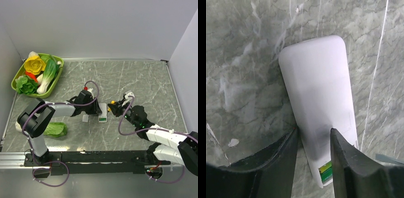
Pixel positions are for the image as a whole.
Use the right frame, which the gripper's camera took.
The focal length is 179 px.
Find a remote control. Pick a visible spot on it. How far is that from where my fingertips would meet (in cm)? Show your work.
Where the fingertips would meet: pixel (314, 131), depth ≈ 14.9 cm
Remote control: pixel (317, 96), depth ≈ 13.6 cm
Forward = object depth - fingertip depth = 13.6 - 14.9 = -1.3 cm
Right of the fingertips ≈ 0.3 cm
Down from the fingertips ≈ -2.8 cm
Straight-line distance = √(forward² + right² + down²) = √((-1.3)² + 0.3² + (-2.8)²) = 3.1 cm
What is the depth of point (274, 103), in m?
0.136
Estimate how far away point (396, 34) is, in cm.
19.8
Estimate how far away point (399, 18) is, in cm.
19.5
